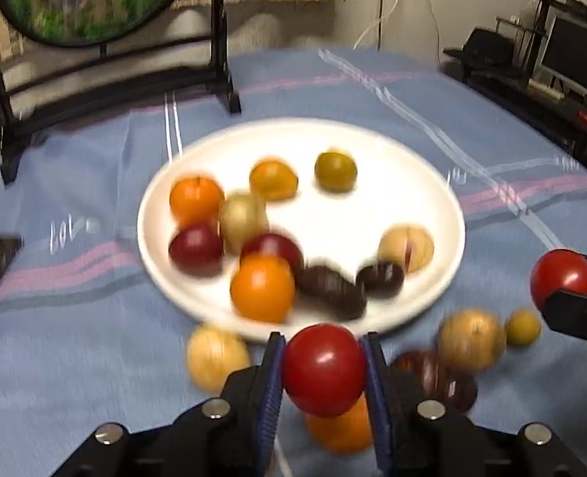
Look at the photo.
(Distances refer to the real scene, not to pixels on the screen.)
Between the point at (x=259, y=95) and the point at (x=204, y=359), what's the distance?
around 42.4 cm
Between the point at (x=182, y=12) and the point at (x=578, y=80), what's the distance?
around 150.6 cm
Between the point at (x=277, y=169) and the point at (x=51, y=216), what's the distance?
around 23.3 cm
